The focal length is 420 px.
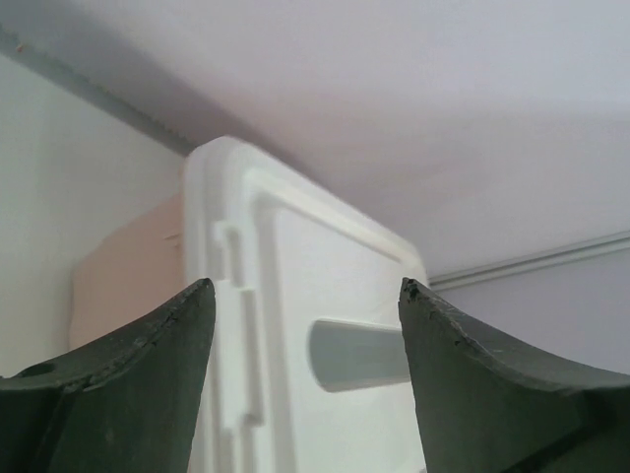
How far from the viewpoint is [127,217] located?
1.044 ft

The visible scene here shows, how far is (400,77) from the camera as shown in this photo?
364 millimetres

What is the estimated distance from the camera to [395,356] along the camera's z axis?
0.931 feet

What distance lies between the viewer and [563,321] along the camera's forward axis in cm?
81.9

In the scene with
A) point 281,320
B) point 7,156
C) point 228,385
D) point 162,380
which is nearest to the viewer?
point 162,380

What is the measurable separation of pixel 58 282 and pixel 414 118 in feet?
1.098

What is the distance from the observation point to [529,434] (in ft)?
0.203

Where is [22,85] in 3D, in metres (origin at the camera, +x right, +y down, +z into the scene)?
(-0.194, -0.100, 0.276)

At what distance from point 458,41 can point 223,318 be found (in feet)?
0.955

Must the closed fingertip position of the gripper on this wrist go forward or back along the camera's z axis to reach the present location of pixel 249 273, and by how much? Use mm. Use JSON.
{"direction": "forward", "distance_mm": 30}

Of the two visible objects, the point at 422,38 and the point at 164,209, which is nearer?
the point at 164,209

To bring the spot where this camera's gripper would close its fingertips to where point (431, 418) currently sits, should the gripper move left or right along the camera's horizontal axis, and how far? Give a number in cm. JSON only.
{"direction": "right", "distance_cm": 3.3}

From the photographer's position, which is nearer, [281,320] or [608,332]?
[281,320]

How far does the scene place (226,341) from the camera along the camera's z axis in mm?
161

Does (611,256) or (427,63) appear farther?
(611,256)

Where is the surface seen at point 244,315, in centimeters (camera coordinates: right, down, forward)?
(-2.9, 3.2, 17.3)

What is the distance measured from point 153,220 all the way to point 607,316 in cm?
86.2

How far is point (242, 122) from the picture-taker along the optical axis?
15.92 inches

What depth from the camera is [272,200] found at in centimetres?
20.9

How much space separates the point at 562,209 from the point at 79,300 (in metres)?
0.672

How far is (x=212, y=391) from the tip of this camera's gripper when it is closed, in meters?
0.053

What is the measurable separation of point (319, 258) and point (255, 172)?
0.061 metres

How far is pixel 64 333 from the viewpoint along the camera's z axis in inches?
10.06

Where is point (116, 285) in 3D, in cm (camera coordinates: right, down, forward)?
(-10.7, 2.6, 22.6)

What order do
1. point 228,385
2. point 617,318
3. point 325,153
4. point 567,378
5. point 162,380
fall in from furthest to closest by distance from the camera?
point 617,318 → point 325,153 → point 228,385 → point 162,380 → point 567,378

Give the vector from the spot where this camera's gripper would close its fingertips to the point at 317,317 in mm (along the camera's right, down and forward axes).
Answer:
(4, 23, 65)

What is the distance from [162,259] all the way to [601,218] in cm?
75.4
